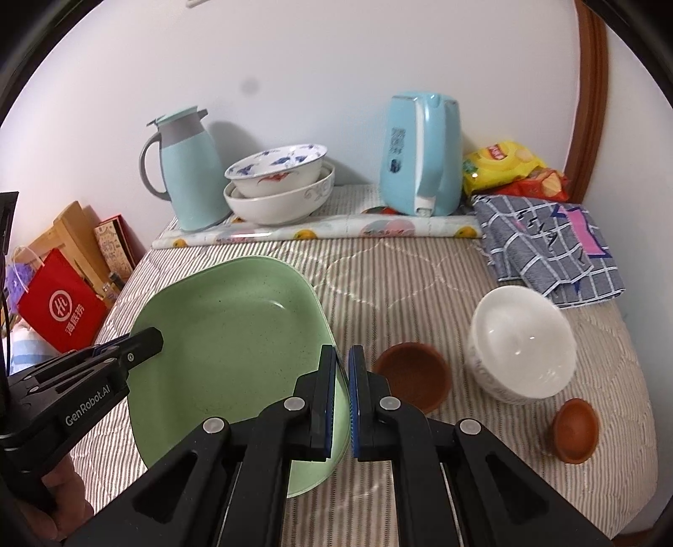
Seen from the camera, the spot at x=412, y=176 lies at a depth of 35.3 cm.
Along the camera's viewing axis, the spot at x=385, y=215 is 38.9 cm out.
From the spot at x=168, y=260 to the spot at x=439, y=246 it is 46.8 cm.
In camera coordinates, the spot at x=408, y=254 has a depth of 35.8 cm.
